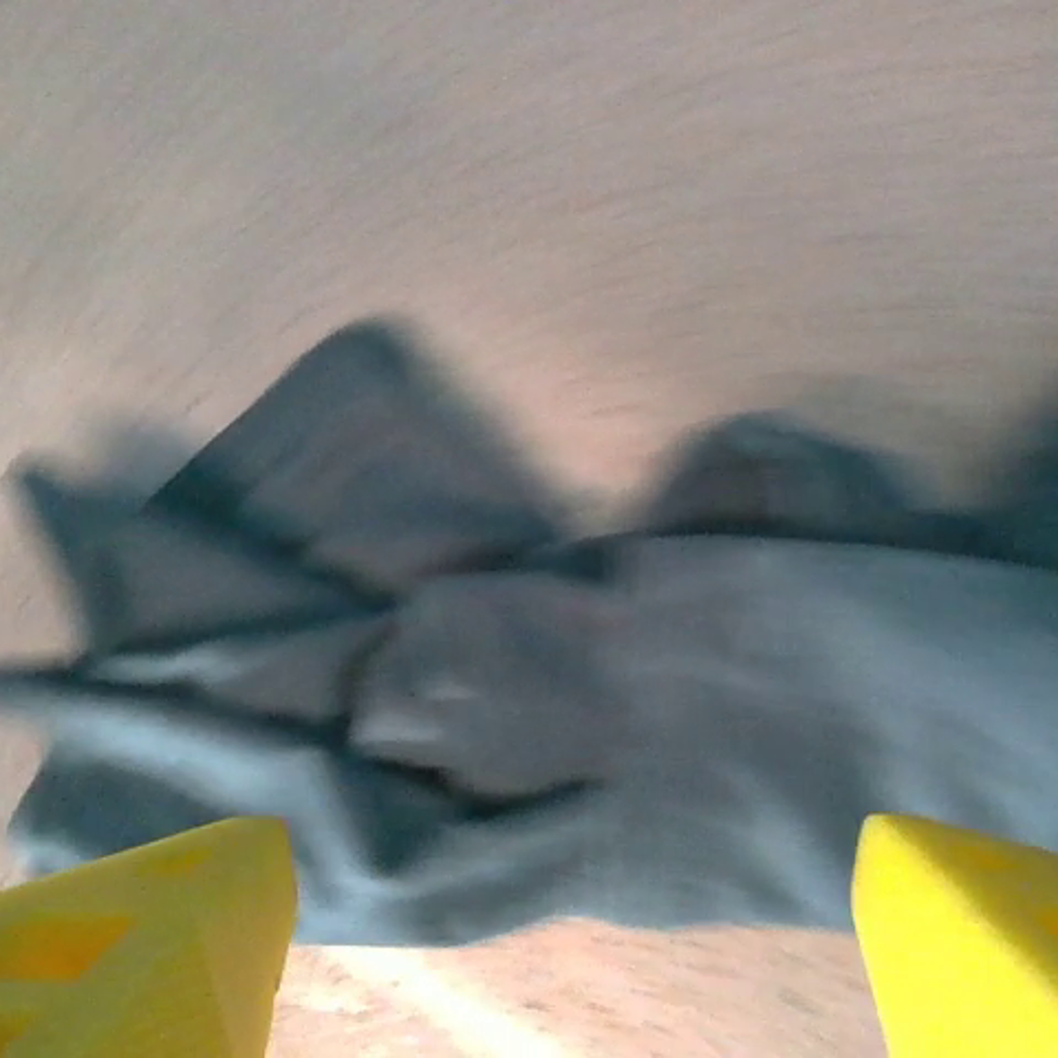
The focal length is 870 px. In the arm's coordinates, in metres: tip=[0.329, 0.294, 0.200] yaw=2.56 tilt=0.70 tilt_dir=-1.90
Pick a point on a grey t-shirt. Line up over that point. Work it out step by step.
Grey t-shirt: at (732, 706)
Spot straight below the gripper: (681, 783)
Error right in the image ≈ 0.015 m
Error up in the image ≈ 0.019 m
Image right, in the arm's axes = (cos(yaw), sin(yaw)) = (cos(2.56), sin(2.56)) = (-0.836, 0.549)
Image up, in the arm's axes = (-sin(yaw), cos(yaw)) = (-0.549, -0.836)
Move = error right × image right + error up × image up = 0.015 × (-0.836, 0.549) + 0.019 × (-0.549, -0.836) = (-0.023, -0.008) m
Goal = tip + move = (0.329, 0.294) + (-0.023, -0.008) = (0.306, 0.286) m
Distance to move = √((-0.023)² + (-0.008)²) = 0.024 m
Lined up to begin with (within 0.02 m)? 0.024 ≥ 0.02, so no
